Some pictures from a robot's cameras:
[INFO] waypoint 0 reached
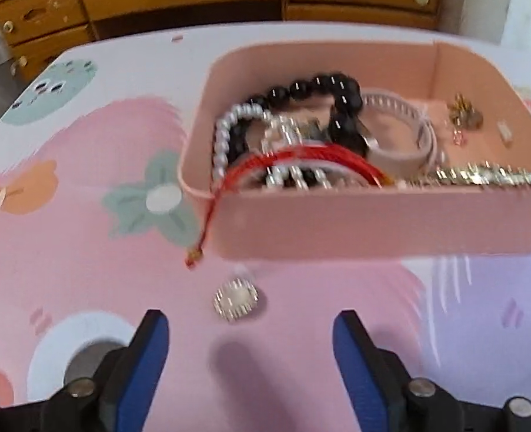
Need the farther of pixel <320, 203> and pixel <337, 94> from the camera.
Pixel <337, 94>
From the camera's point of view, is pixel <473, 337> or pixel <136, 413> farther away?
Pixel <473, 337>
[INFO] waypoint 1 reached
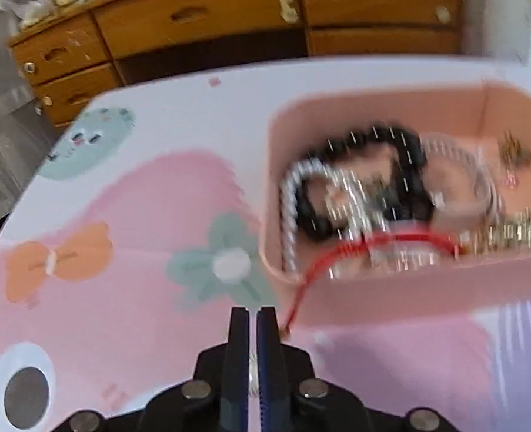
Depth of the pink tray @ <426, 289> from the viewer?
133 millimetres
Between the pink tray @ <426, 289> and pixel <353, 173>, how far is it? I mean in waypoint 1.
94 millimetres
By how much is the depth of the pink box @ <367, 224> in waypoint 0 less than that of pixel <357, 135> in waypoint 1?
79 millimetres
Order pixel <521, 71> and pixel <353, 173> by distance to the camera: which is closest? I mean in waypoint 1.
Pixel <353, 173>
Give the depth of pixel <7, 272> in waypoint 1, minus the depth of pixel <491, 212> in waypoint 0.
100 millimetres
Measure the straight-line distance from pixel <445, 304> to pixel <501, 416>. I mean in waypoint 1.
60 millimetres
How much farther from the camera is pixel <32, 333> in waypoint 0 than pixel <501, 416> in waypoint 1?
35 millimetres
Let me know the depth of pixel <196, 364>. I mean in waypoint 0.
137 millimetres
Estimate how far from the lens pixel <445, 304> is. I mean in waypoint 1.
143 millimetres
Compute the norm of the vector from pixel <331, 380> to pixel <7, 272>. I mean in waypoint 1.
249 millimetres
